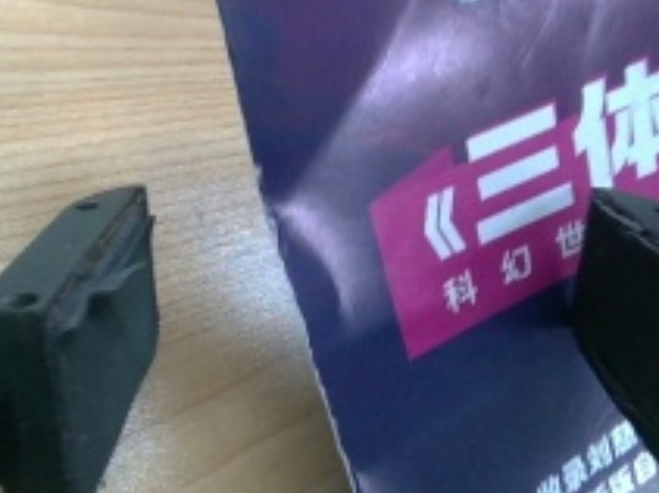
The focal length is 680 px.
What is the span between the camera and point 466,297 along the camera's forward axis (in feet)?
0.338

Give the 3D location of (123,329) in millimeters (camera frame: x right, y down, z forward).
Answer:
(-27, 11, 88)

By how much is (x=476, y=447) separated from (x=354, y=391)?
0.077ft

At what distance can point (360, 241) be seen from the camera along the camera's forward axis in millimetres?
96

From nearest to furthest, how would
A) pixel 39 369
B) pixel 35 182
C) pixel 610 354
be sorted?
pixel 39 369
pixel 610 354
pixel 35 182

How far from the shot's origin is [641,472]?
4.75 inches

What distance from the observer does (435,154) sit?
3.79 inches

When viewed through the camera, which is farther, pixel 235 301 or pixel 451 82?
pixel 235 301

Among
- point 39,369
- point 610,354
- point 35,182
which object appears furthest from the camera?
point 35,182

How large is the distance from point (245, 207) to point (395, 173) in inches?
2.18

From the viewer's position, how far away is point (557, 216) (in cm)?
10.3

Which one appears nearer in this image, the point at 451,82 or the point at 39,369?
the point at 39,369

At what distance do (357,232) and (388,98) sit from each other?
0.062 ft

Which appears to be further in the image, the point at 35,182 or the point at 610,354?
the point at 35,182

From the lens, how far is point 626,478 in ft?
0.393

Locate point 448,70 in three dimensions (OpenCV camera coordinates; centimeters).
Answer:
(1.7, -2.5, 9.5)

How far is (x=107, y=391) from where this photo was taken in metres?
0.083

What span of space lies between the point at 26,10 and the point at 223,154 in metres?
0.051

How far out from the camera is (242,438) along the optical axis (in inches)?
4.65

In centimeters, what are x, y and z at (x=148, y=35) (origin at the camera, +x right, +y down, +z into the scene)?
(-4.1, -4.8, 15.4)

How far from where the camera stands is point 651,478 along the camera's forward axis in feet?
0.399

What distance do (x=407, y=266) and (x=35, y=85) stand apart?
86mm

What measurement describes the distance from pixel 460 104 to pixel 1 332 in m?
0.065
